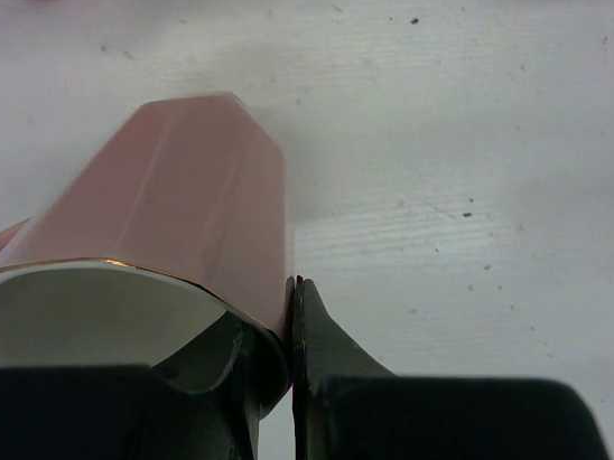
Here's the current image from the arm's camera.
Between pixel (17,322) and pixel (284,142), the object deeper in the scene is pixel (284,142).
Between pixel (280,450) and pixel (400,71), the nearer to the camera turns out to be pixel (400,71).
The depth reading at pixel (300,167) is 9.4 in.
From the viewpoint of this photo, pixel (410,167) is 9.5 in away.
